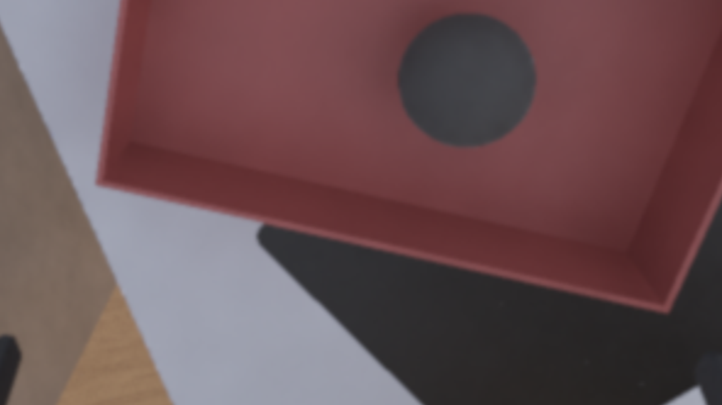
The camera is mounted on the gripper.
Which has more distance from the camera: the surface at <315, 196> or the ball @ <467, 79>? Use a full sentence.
Ranking the ball @ <467, 79> and the surface at <315, 196> by depth, the farther comes out as the surface at <315, 196>.
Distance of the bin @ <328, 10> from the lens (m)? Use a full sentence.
The photo places the bin @ <328, 10> at a depth of 0.394 m.
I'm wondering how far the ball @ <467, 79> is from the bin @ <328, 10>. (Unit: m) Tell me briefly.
Straight-line distance, the bin @ <328, 10> to the ball @ <467, 79>: 0.093 m.
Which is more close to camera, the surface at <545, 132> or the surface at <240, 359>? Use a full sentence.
In this photo, of the surface at <545, 132> and the surface at <240, 359>, the one closer to the camera is the surface at <545, 132>.
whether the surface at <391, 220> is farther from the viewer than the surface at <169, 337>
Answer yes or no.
No
